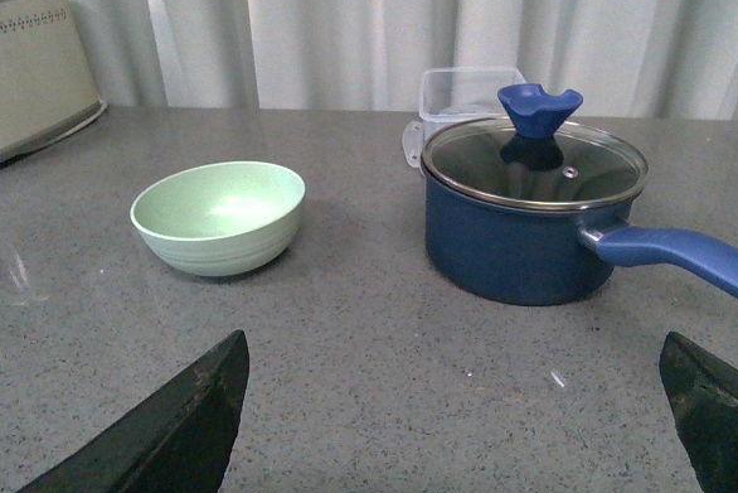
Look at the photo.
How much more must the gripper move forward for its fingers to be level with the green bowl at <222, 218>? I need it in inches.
12.8 in
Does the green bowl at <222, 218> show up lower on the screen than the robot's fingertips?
no
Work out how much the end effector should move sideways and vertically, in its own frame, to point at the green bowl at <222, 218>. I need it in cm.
left by 17.4 cm, down by 14.9 cm
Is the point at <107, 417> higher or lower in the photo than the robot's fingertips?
lower
